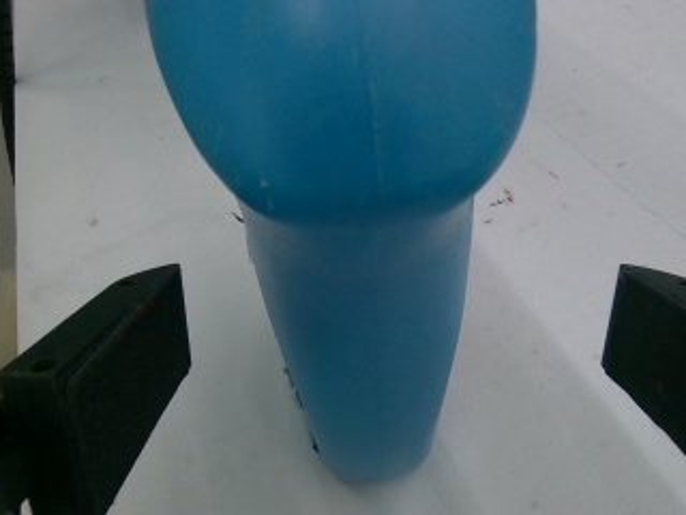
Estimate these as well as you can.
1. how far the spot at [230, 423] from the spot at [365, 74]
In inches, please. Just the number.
6.7
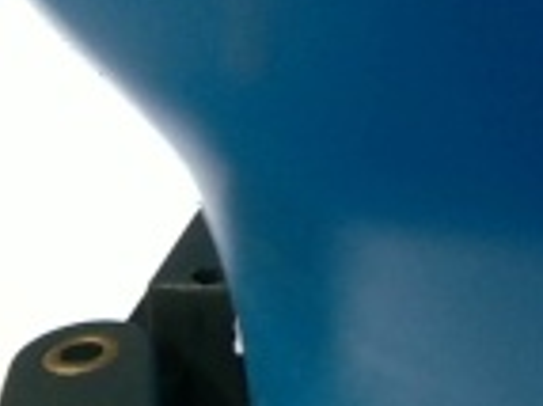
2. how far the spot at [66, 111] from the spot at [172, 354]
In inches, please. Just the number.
7.8
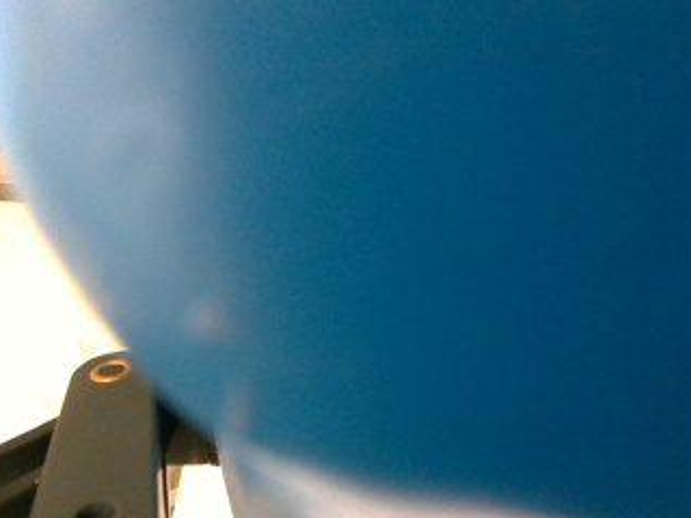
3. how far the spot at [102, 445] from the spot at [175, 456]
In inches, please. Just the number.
0.8
